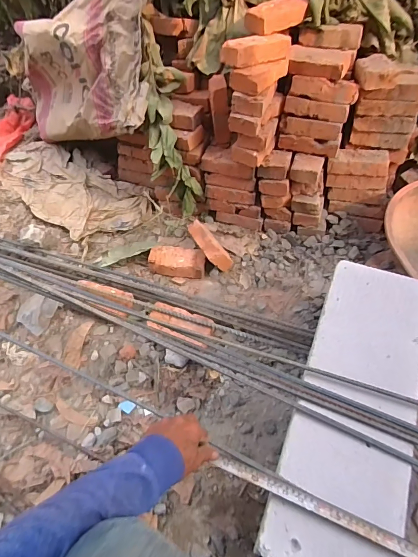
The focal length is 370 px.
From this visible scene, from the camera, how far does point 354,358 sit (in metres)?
0.709

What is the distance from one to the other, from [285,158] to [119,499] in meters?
0.847

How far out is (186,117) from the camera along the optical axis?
94.6 cm

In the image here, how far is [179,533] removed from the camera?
673 mm

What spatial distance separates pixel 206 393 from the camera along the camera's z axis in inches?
32.50

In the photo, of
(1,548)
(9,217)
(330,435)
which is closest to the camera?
(1,548)

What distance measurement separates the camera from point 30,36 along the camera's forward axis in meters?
1.053

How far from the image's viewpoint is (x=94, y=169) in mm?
1205

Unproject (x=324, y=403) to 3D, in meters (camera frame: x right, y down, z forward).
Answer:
(0.205, 0.221, 0.660)

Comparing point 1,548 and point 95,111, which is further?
point 95,111

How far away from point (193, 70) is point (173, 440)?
93.7 centimetres

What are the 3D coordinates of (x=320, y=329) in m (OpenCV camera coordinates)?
(0.228, 0.103, 0.759)

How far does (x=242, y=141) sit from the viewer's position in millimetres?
924

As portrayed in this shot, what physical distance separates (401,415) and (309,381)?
157 millimetres

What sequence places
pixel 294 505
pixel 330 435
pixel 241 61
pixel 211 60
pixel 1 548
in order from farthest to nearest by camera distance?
1. pixel 211 60
2. pixel 241 61
3. pixel 330 435
4. pixel 294 505
5. pixel 1 548

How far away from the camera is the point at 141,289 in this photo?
0.993 m

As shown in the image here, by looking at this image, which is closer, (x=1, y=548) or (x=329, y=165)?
(x=1, y=548)

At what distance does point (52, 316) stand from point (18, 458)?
0.339m

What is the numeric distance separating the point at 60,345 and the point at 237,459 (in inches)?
21.10

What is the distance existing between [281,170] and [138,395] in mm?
655

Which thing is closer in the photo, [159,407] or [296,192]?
[159,407]

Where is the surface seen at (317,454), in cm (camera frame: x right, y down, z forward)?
(18.2, 29.5, 62.3)

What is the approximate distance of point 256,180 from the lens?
3.281 feet
